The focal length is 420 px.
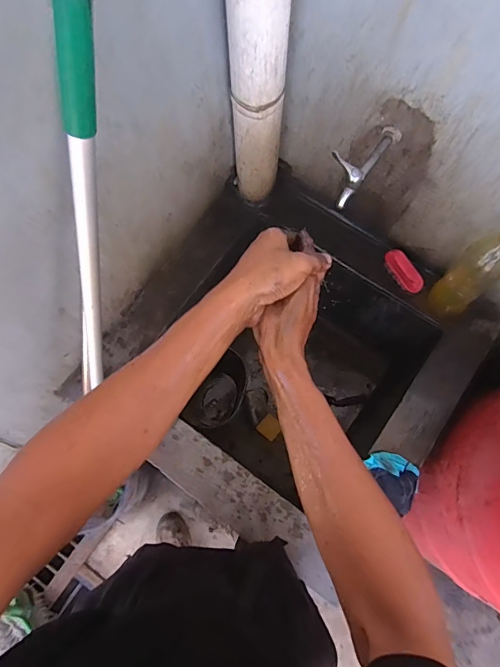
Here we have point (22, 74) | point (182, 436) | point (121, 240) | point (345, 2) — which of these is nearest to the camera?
point (22, 74)

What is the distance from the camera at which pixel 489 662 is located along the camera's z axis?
1515 mm

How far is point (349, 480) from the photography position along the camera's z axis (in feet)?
1.202

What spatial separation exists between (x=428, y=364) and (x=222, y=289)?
1085mm

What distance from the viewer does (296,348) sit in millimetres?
425

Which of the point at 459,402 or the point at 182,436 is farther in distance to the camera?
the point at 459,402

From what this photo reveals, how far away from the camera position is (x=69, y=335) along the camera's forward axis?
0.903 meters

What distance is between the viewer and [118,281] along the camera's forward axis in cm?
97.7

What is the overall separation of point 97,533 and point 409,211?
137.2cm

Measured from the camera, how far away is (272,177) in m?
1.109

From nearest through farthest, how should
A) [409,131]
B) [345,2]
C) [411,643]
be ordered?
[411,643] < [345,2] < [409,131]

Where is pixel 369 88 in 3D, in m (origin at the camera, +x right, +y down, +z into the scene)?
(0.223, -0.456, 0.786)

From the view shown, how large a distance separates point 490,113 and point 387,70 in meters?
0.187

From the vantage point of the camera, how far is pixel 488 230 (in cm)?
89.2

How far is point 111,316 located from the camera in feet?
3.378

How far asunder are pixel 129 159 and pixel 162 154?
0.342 ft

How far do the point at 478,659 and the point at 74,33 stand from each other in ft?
6.877

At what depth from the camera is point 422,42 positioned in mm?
665

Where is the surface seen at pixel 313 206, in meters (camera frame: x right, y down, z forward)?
(0.183, -0.362, 1.205)

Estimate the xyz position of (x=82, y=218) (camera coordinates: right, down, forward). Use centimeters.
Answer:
(-19.0, -13.1, 48.0)

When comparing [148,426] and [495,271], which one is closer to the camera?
[148,426]

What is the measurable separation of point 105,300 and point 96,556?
3.073ft

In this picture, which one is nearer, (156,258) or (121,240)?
(121,240)
